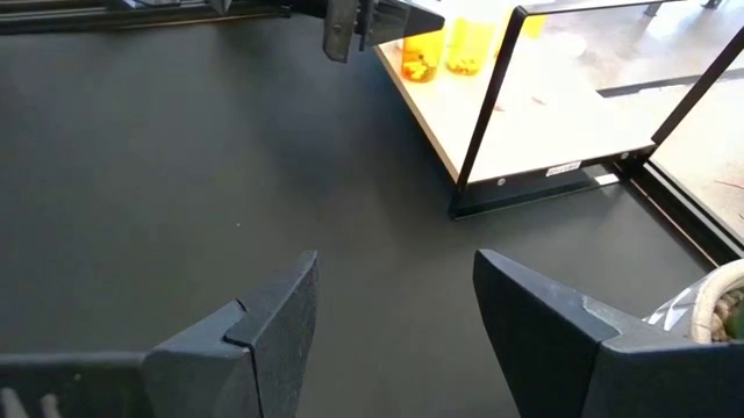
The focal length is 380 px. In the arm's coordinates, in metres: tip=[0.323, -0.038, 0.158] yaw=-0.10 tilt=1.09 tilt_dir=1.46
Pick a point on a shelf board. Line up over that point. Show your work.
Shelf board: pixel (556, 127)
Spot straight below the gripper: (381, 414)
Offset right in the image ≈ 0.163 m
Offset up in the image ≈ 0.226 m
Image right, in the arm's axes = (cos(yaw), sin(yaw)) = (cos(-0.10), sin(-0.10)) = (0.995, -0.100)
Image up, in the arm's axes = (-sin(yaw), cos(yaw)) = (0.100, 0.995)
Move = offset right × image right + offset up × image up = 0.163 × (0.995, -0.100) + 0.226 × (0.100, 0.995) = (0.185, 0.209) m
New position = tip + move = (0.323, -0.038) + (0.185, 0.209) = (0.508, 0.171) m
Length of the move = √(0.185² + 0.209²) = 0.279 m
Already lined up (within 0.02 m)? 0.279 ≥ 0.02, so no
